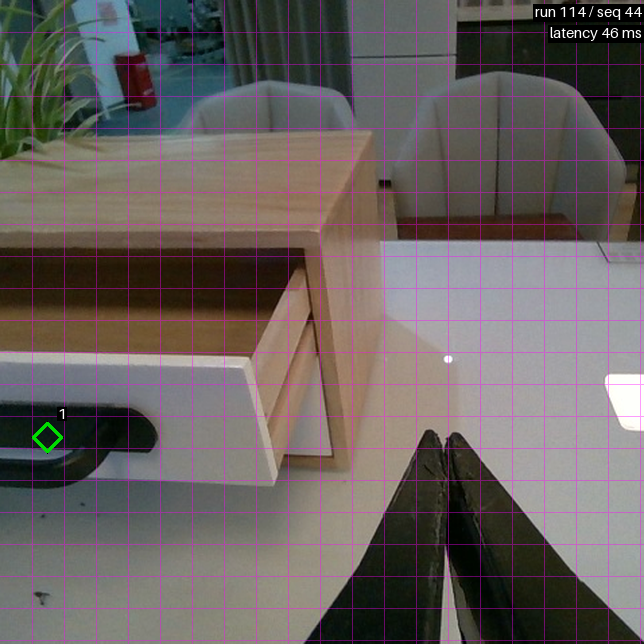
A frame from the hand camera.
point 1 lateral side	left
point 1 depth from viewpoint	26.1 centimetres
